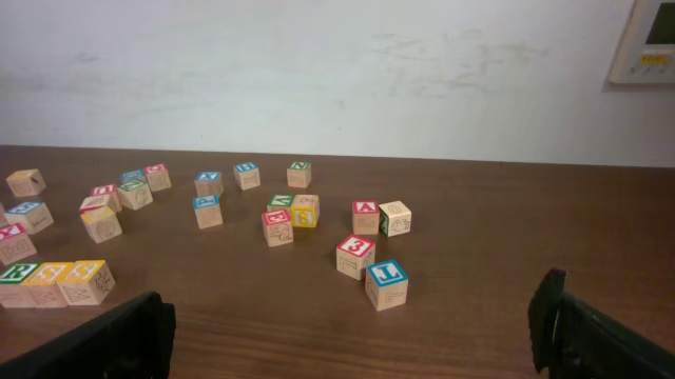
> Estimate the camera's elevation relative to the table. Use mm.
253
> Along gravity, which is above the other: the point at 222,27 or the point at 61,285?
point at 222,27
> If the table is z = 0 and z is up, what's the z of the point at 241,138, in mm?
28
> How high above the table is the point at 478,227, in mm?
0
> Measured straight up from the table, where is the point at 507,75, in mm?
150
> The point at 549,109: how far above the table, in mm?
97
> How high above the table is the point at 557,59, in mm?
174
